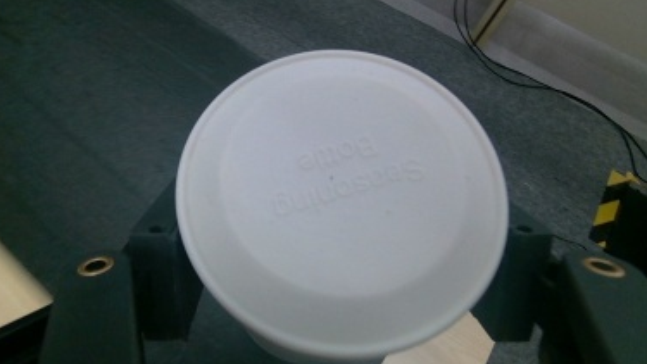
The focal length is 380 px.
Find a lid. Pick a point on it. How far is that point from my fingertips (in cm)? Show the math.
Where the fingertips would meet: pixel (316, 196), depth: about 11.2 cm
Lid: pixel (342, 187), depth: about 7.0 cm
Ahead = object depth - fingertip depth = 7.0 - 11.2 = -4.2 cm
Right of the fingertips: about 0.1 cm
Down from the fingertips: about -0.5 cm
Distance = sqrt(ahead^2 + right^2 + down^2) = sqrt((-4.2)^2 + 0.1^2 + (-0.5)^2) = 4.2 cm
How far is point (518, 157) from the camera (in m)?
1.331
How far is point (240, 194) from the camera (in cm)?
7.0
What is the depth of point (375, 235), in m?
0.066
